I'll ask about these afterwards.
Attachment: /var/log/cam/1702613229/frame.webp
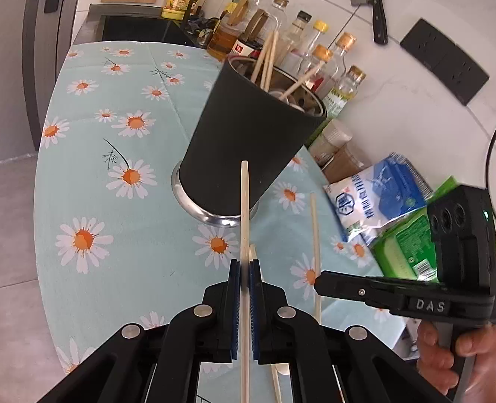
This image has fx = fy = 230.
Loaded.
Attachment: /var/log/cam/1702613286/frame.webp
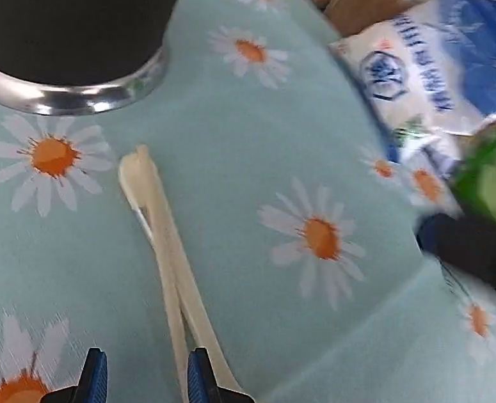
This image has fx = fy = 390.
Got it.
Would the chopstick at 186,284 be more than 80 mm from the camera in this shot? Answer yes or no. Yes
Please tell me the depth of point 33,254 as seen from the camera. Around 127 mm
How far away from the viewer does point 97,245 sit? Around 140 mm
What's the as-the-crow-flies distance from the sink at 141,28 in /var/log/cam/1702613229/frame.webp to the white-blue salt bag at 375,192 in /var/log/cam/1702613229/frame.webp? Around 1039 mm
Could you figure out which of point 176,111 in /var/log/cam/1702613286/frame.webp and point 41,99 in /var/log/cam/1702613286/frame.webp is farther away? Point 176,111 in /var/log/cam/1702613286/frame.webp
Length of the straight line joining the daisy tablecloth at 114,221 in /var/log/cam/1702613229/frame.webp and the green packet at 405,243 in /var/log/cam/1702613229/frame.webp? Around 431 mm
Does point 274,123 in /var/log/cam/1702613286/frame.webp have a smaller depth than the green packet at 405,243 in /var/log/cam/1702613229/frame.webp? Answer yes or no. Yes
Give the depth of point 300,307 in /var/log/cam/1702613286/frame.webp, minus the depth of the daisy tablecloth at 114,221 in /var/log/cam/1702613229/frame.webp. -38 mm
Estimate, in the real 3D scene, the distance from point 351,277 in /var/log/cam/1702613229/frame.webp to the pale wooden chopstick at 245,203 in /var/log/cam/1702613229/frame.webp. Around 102 mm
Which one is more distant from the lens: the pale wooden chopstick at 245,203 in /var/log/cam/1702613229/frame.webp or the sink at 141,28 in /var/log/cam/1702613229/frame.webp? The sink
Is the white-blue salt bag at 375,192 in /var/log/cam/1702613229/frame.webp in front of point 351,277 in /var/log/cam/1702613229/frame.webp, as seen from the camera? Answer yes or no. No
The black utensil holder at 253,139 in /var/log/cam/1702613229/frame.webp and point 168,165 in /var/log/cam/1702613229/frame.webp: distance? Around 148 mm
